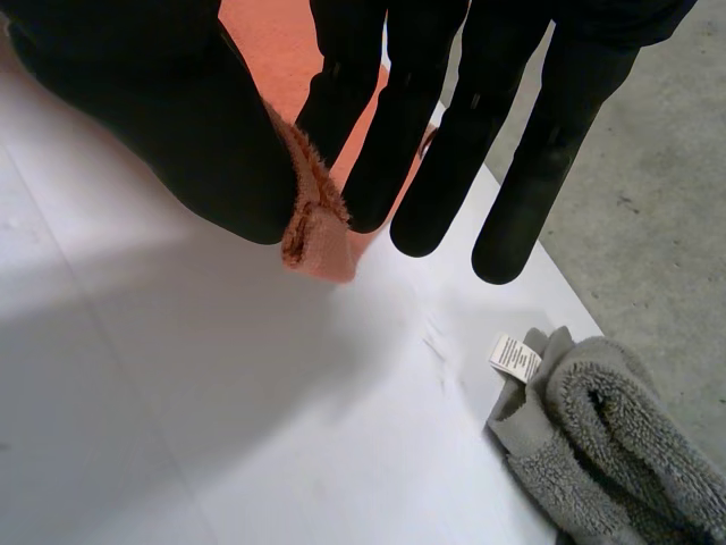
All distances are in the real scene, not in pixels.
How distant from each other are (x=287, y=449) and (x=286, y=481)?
1.1 cm

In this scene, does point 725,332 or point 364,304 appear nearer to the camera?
point 364,304

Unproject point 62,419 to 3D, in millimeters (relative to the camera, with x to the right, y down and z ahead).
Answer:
(-76, 39, 114)

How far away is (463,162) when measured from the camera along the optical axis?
0.131 m

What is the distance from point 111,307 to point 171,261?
29 mm

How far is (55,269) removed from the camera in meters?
0.132

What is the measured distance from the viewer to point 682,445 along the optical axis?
20.1cm

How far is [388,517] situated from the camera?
0.170 metres

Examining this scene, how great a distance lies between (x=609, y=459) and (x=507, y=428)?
0.160 feet

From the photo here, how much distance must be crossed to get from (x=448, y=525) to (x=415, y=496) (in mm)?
22

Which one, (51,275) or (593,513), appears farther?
(593,513)

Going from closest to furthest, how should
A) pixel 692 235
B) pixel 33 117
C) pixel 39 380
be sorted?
pixel 39 380, pixel 33 117, pixel 692 235

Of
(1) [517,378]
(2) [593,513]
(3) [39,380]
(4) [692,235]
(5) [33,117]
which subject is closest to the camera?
(3) [39,380]

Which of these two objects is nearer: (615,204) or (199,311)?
(199,311)

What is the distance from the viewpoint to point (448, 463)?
0.691 feet

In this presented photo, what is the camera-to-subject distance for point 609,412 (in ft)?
0.700

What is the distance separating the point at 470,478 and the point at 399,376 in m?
0.060

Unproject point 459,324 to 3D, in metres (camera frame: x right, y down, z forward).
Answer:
(0.066, 0.036, 0.292)

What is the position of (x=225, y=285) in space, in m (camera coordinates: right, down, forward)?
(-0.052, 0.006, 0.173)

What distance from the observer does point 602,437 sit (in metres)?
0.217

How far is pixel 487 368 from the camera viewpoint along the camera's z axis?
0.285 meters

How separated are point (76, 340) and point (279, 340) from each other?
72mm

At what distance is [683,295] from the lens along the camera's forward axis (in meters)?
0.513
